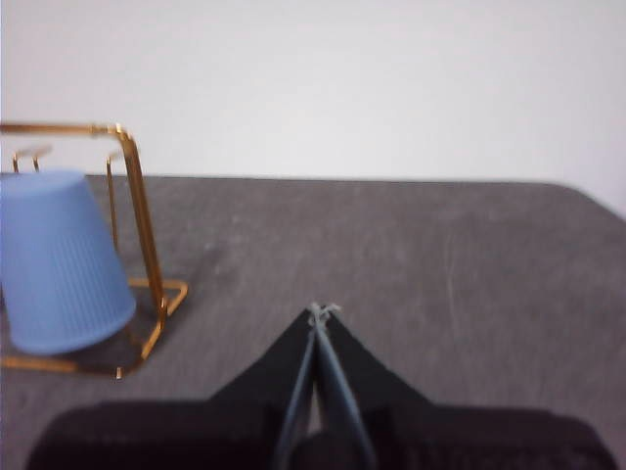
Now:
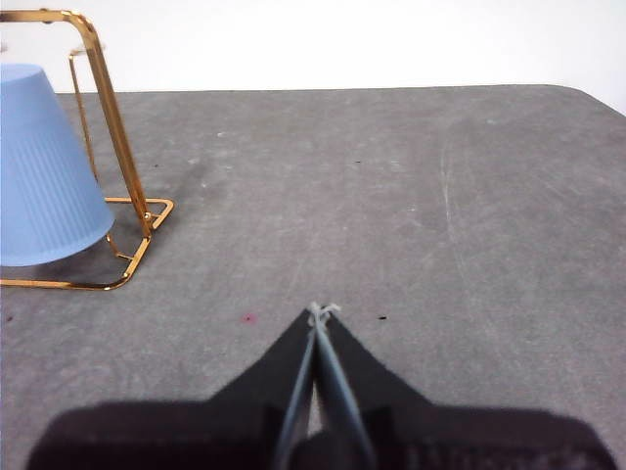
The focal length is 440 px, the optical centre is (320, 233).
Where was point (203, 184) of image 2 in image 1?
[217, 270]
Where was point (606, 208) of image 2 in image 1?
[606, 308]
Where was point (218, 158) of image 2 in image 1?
[232, 243]
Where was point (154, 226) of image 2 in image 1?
[168, 311]
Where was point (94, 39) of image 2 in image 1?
[133, 148]
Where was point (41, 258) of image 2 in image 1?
[67, 344]
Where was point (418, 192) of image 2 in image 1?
[422, 285]
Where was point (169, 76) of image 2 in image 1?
[191, 164]
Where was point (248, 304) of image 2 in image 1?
hidden
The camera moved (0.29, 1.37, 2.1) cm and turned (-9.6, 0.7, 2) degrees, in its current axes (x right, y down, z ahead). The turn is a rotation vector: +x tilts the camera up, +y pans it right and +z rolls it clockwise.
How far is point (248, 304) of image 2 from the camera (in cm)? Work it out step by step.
In image 1: hidden, so can't triangulate
Estimated depth ~ 30.6 cm
